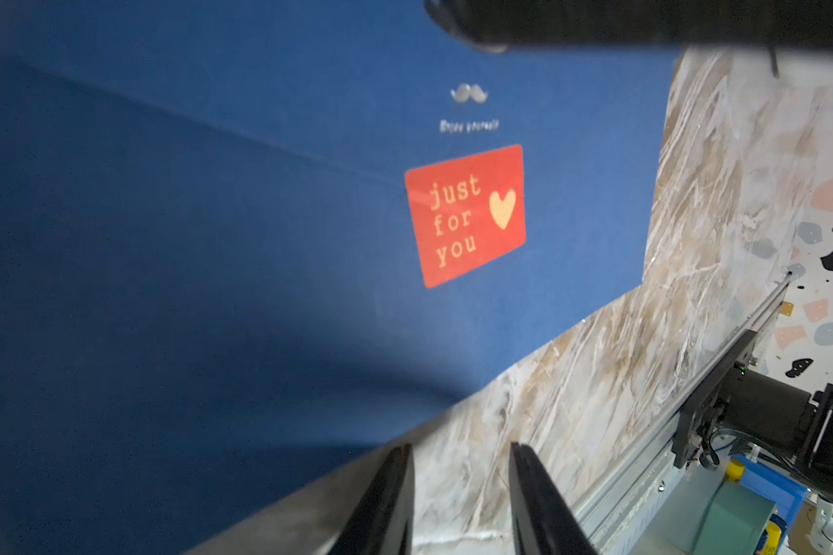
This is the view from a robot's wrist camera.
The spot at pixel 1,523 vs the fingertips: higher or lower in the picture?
lower
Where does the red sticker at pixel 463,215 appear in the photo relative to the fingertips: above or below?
above
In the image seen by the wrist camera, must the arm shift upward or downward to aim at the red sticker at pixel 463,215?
up
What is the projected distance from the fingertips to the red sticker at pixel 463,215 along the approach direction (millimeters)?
~20 mm
